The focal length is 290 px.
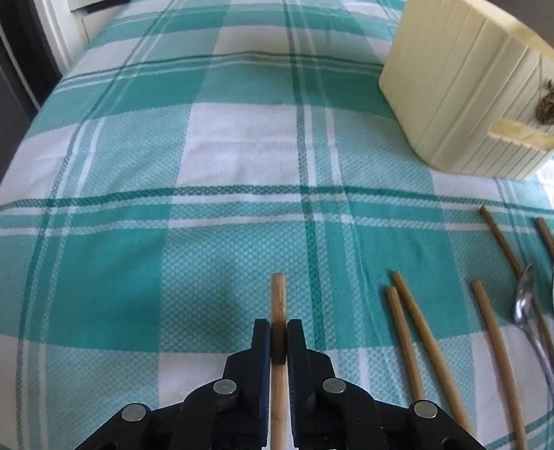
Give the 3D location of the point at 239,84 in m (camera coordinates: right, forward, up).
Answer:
(-0.031, 0.233, 0.122)

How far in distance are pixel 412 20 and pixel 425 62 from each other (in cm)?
4.2

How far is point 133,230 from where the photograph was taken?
16.0 cm

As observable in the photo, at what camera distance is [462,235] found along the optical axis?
0.178m

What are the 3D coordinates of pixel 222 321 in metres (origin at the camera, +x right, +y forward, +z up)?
(-0.027, 0.140, -0.048)

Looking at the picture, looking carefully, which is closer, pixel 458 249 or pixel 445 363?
pixel 445 363

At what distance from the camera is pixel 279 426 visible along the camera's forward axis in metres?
0.109

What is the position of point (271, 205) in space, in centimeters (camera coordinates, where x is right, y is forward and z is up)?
(-0.3, 17.5, 1.2)

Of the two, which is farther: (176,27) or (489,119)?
(176,27)

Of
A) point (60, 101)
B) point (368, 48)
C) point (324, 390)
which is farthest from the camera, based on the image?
point (368, 48)

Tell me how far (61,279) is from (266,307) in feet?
0.412

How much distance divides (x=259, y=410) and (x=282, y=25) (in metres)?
0.383

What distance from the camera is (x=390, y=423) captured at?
5.9 centimetres

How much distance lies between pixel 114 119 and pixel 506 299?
329 millimetres

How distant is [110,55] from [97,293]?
11.41 inches

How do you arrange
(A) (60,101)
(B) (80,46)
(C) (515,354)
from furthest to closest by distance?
(B) (80,46) → (A) (60,101) → (C) (515,354)

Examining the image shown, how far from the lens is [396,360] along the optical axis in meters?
0.135

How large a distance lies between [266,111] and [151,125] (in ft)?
0.290

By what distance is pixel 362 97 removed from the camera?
0.238 meters

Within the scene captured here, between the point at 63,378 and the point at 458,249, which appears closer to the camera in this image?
the point at 63,378

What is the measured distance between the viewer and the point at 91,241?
0.509 feet

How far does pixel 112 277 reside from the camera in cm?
14.6

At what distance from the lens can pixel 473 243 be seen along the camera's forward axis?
0.176m
